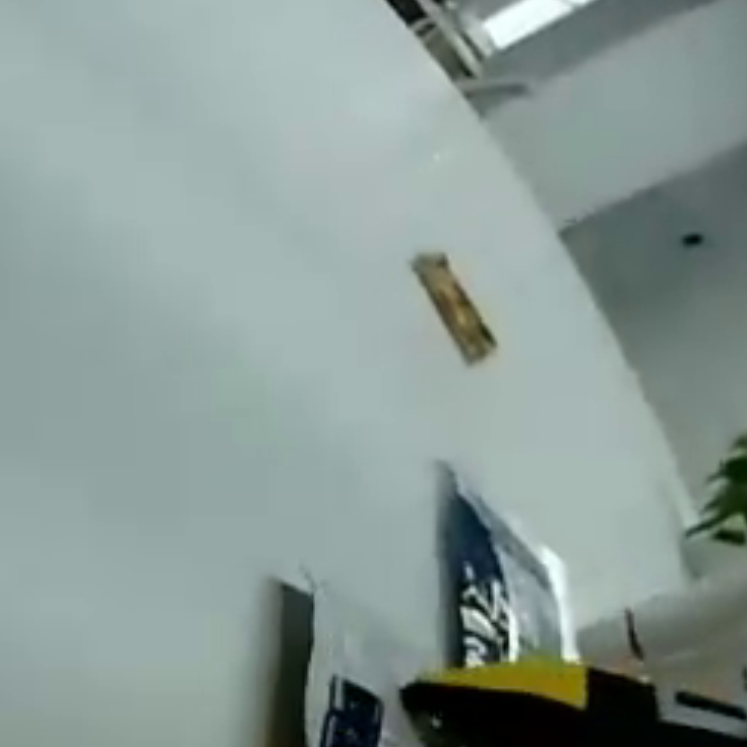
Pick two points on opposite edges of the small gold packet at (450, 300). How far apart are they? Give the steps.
Real size ~ 6.2 cm
Endpoints: (423, 255), (485, 357)
Size in pixels = sqrt((485 - 423)**2 + (357 - 255)**2) = 119 px
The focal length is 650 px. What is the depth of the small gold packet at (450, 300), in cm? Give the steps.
Distance = focal length * real size / size in pixels = 650 * 6.2 / 119 = 33.9 cm
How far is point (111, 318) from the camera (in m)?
0.13
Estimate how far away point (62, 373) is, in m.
0.12
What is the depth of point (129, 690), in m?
0.10
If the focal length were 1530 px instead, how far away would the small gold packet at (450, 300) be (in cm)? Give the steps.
Distance = focal length * real size / size in pixels = 1530 * 6.2 / 119 = 79.7 cm
